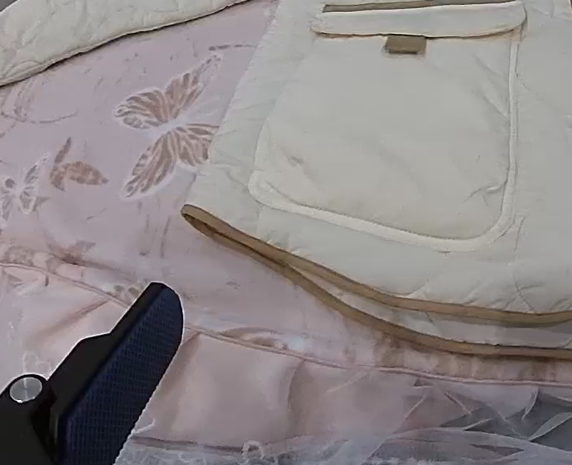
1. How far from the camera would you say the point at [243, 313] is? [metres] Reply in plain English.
Looks like 0.29m.
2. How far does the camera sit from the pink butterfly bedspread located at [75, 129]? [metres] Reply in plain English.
Somewhere near 0.39m.
